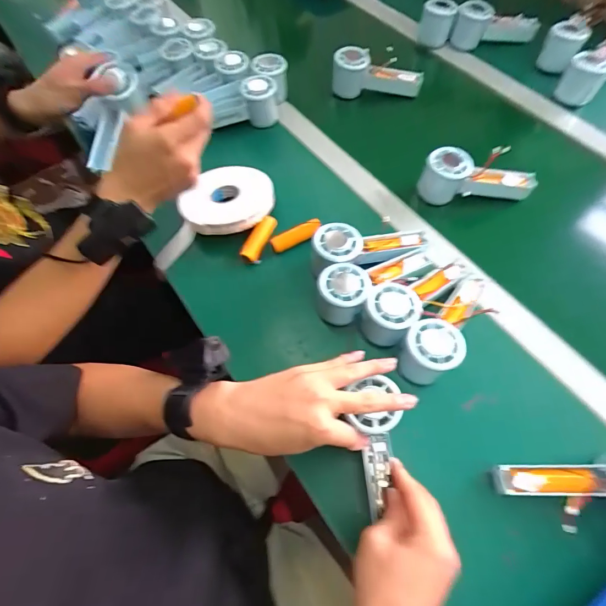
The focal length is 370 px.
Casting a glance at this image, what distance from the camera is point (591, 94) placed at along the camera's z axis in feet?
1.983

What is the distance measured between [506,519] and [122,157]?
518 millimetres

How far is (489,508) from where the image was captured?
37.2cm

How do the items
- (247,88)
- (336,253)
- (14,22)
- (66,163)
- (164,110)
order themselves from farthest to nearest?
(66,163) → (14,22) → (247,88) → (336,253) → (164,110)

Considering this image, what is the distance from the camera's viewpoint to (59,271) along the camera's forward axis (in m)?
0.370

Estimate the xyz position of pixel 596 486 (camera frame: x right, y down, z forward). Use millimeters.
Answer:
(268, 168, 334)

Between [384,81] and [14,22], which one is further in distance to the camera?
[14,22]

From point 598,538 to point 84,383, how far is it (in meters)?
0.542

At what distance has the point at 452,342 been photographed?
1.254 ft

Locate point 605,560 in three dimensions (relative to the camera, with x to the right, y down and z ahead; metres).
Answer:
(0.279, 0.238, 0.338)

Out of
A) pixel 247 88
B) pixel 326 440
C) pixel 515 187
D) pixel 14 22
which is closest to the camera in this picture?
pixel 326 440

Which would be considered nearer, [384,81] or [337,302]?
[337,302]

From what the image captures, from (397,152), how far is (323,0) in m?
0.437

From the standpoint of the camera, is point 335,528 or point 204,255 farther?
point 204,255

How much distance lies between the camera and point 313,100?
148.6 centimetres

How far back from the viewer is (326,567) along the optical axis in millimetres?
476

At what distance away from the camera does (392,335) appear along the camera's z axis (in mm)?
406

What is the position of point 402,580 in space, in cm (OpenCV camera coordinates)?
(7.5, 20.9, 27.6)

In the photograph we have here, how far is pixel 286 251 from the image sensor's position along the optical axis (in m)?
0.517

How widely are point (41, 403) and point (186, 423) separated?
0.159 meters

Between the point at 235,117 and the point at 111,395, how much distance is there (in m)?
0.474

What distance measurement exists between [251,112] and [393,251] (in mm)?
348

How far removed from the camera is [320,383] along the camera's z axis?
1.068ft
